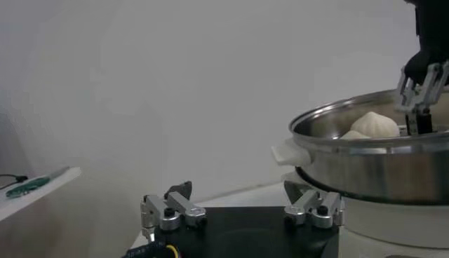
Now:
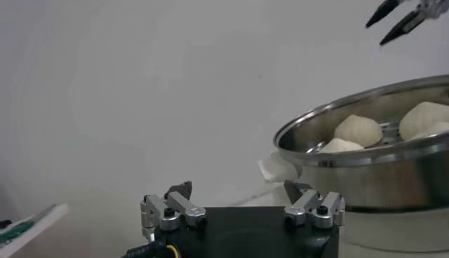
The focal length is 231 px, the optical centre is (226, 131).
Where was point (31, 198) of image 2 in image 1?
[48, 159]
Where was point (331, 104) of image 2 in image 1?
[351, 100]
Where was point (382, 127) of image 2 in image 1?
[399, 128]
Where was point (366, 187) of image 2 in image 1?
[379, 177]
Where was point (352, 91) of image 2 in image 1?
[372, 91]
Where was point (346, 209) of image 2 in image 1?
[355, 198]
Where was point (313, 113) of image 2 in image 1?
[332, 106]
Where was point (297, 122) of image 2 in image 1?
[315, 113]
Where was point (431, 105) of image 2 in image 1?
out of view
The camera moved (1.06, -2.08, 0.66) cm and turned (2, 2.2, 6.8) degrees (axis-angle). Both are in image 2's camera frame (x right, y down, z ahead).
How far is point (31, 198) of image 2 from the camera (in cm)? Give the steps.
In image 1: (48, 159)
Lens distortion: small
Without the rotation = (48, 159) rotated by (-2, -2.2, -6.8) degrees = (37, 190)
Shift in y = 190 - 198 = -8 px, too small to triangulate
Depth by eye ~ 66.4 cm
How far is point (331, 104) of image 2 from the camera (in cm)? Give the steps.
In image 1: (351, 100)
Lens distortion: small
Without the rotation = (351, 100) rotated by (-2, -2.2, -6.8) degrees = (335, 95)
Shift in y = 95 - 104 = -9 px, too small to triangulate
Depth by eye ~ 47.1 cm
